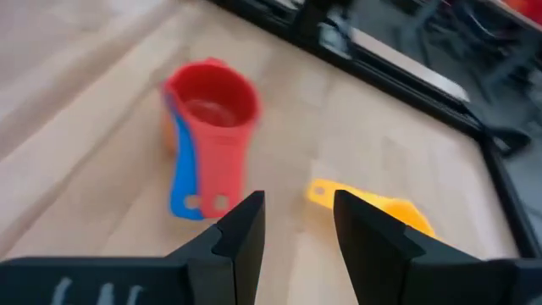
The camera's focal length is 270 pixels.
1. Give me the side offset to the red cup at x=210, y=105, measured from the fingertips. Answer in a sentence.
To be in line with the red cup at x=210, y=105, the fingertips should slide 7.0 cm left.
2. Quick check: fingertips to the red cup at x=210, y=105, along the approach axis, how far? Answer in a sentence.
To be level with the red cup at x=210, y=105, the gripper must still advance 16.6 cm.
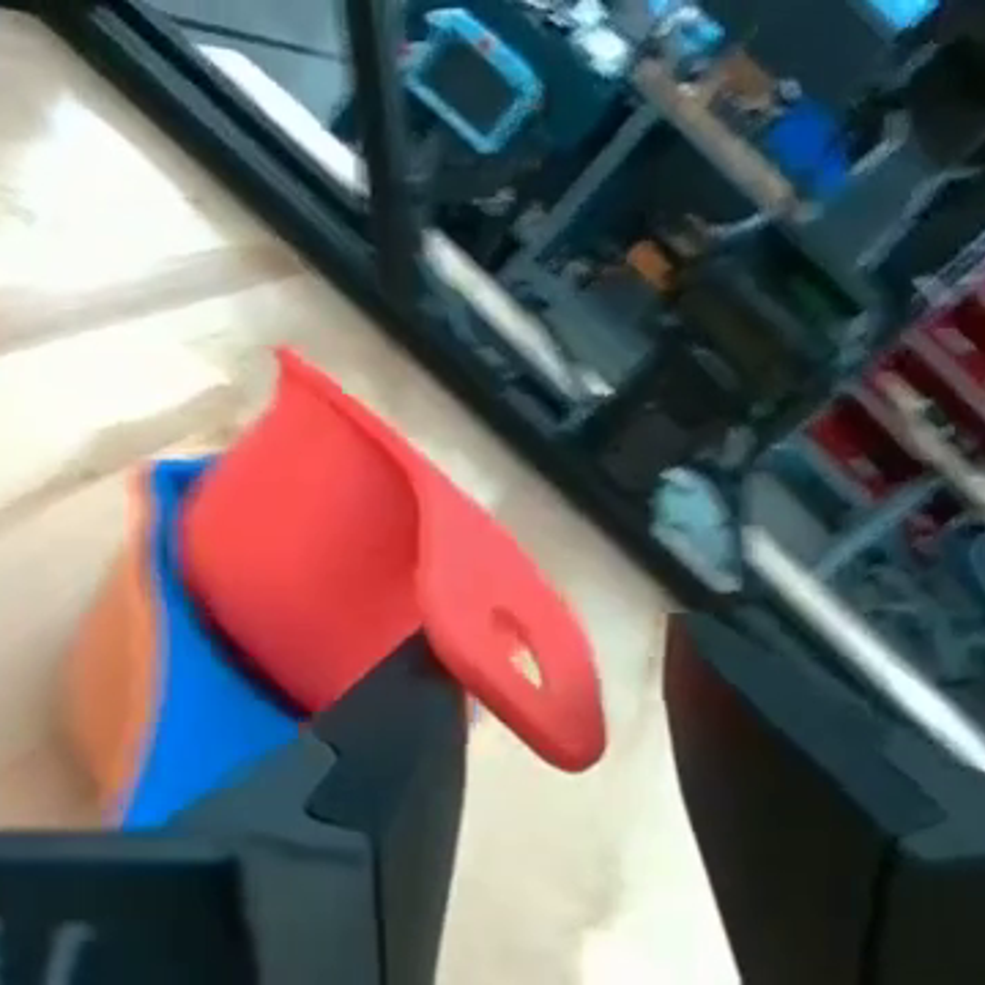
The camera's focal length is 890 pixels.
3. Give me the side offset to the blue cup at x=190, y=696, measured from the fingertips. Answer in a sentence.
To be in line with the blue cup at x=190, y=696, the fingertips should slide 5.8 cm left.
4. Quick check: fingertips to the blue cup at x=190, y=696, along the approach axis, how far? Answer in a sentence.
To be level with the blue cup at x=190, y=696, the gripper must still advance 3.0 cm.
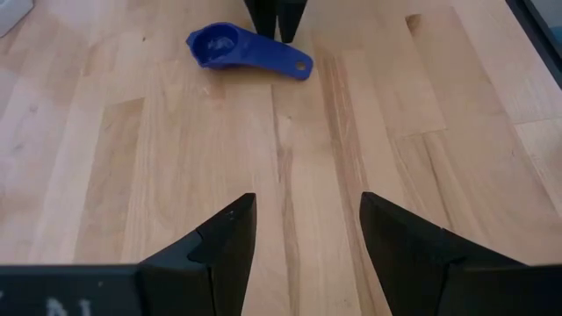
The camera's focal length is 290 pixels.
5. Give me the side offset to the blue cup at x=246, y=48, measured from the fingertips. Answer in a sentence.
To be in line with the blue cup at x=246, y=48, the fingertips should slide 4.5 cm left.
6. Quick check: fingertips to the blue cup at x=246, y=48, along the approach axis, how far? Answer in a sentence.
To be level with the blue cup at x=246, y=48, the gripper must still advance 19.0 cm.
